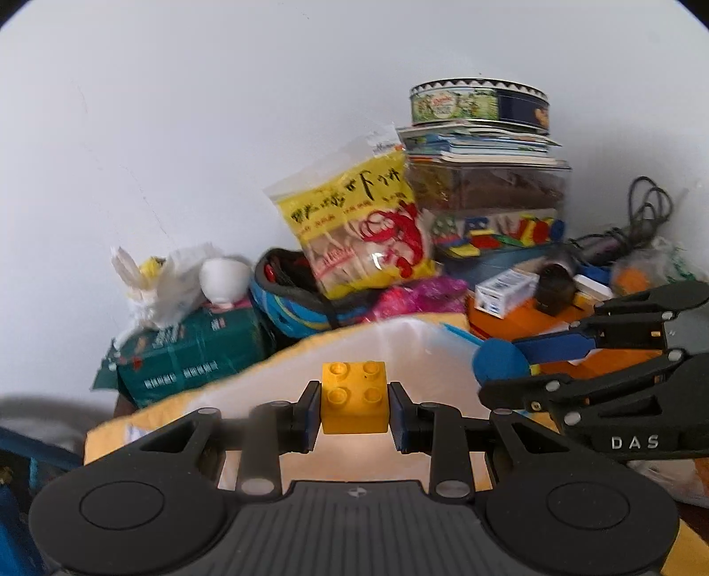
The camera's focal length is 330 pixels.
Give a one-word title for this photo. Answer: Grasp
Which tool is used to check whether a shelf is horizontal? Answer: A spirit level
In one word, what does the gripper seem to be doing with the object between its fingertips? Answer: Holding
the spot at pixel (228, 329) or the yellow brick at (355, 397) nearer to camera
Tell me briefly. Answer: The yellow brick at (355, 397) is nearer the lens.
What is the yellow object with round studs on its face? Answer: It is a toy building brick.
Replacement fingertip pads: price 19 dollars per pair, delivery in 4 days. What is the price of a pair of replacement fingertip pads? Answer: 19 dollars
